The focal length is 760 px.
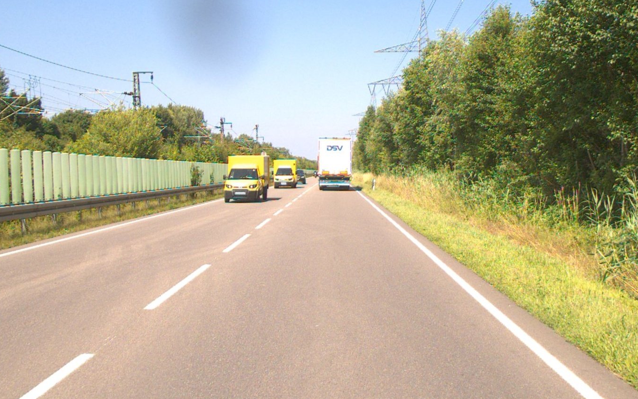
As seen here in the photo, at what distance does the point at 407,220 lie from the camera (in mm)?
23319

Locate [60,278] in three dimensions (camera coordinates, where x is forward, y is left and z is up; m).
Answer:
(11.04, 3.69, -1.07)

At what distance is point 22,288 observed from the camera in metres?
10.1

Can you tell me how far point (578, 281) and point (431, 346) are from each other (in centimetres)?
432

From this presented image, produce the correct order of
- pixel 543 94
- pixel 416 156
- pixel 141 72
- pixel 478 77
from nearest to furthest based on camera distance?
pixel 543 94
pixel 478 77
pixel 416 156
pixel 141 72

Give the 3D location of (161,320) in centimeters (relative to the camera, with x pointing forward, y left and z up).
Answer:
(802, 164, -119)

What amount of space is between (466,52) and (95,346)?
25916 mm

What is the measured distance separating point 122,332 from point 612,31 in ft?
40.7

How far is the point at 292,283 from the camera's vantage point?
34.3ft

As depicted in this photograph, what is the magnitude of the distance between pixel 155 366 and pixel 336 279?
4.98 m

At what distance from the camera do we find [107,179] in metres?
24.9

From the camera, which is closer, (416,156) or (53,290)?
(53,290)

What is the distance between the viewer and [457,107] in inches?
1283

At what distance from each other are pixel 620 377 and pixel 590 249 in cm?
699

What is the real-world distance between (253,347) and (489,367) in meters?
2.06

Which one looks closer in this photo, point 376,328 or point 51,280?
point 376,328

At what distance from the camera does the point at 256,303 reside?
355 inches

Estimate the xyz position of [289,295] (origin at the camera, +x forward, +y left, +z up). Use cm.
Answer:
(952, 36, -114)

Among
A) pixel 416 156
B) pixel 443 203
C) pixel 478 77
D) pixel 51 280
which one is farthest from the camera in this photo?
pixel 416 156

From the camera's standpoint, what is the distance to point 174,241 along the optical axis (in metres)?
16.7

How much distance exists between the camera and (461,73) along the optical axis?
3087 centimetres

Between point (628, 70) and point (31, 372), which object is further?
point (628, 70)

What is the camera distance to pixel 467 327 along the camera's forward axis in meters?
7.53
